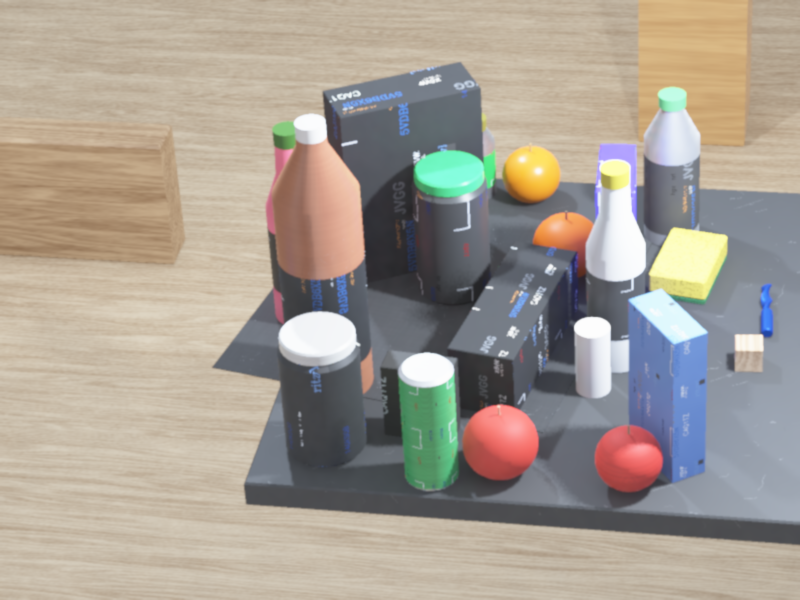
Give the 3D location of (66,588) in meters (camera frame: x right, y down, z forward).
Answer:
(-0.459, 0.397, 3.502)

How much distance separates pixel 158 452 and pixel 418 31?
52.29 inches

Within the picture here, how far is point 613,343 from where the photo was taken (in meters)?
2.628

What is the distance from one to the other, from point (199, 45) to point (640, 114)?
90.6 cm

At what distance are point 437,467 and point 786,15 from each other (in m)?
2.479

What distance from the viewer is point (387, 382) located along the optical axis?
8.340ft

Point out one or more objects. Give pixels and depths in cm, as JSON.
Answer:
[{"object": "bottle", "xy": [671, 169], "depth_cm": 278.2}]

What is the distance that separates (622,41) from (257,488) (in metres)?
2.347

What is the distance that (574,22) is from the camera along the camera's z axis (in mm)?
4782

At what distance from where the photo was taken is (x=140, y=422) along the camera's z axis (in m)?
3.811

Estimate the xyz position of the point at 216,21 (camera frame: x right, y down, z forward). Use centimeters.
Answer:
(-35.1, -53.2, 486.3)

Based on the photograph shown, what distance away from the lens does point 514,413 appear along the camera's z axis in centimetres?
248.9

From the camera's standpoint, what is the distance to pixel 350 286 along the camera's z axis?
2.560 m

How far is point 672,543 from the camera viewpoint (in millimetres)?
3512

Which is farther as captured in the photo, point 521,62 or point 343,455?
point 521,62

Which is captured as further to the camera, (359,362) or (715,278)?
(715,278)

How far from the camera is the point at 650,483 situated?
2468mm

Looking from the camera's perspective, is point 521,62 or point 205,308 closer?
point 205,308
